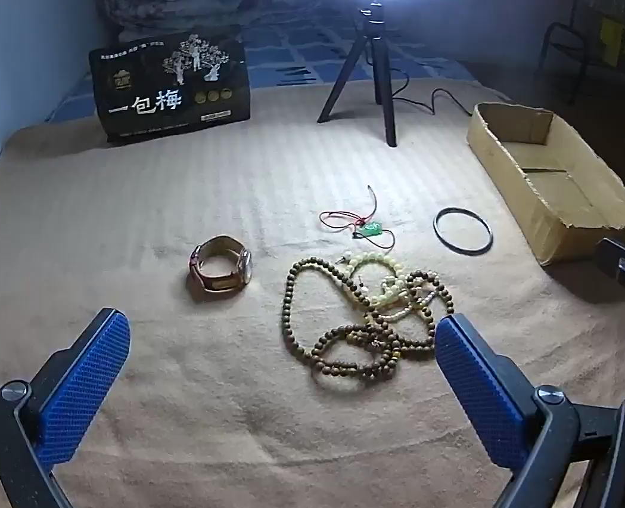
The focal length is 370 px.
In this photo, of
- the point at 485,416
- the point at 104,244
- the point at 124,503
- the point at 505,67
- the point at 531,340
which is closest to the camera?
the point at 485,416

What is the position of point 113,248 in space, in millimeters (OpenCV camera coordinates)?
(-215, -2, 358)

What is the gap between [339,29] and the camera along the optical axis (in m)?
0.979

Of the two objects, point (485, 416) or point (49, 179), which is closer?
point (485, 416)

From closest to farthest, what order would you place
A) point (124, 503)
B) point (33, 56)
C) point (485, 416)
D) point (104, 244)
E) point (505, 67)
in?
point (485, 416) → point (124, 503) → point (104, 244) → point (33, 56) → point (505, 67)

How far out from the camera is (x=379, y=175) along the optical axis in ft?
1.487

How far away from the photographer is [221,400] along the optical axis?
262 millimetres

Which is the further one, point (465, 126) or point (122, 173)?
point (465, 126)

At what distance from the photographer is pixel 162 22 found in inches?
36.60

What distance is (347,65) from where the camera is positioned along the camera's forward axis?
1.600 feet

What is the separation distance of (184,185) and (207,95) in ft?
0.537

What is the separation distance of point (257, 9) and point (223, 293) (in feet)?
3.485

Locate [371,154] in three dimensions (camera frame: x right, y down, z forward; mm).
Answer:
(82, -133, 484)

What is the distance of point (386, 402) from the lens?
26.4 cm

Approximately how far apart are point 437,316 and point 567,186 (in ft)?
1.068

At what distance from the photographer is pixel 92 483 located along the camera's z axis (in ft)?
0.659

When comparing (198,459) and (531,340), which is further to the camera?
(531,340)

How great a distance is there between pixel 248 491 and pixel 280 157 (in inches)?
15.52

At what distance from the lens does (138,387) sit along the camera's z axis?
261 millimetres

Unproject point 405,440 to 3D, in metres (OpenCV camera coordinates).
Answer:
(0.071, 0.139, 0.242)

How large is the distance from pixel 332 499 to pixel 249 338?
0.485 ft

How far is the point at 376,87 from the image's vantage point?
56.9 cm

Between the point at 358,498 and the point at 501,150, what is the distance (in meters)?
0.392
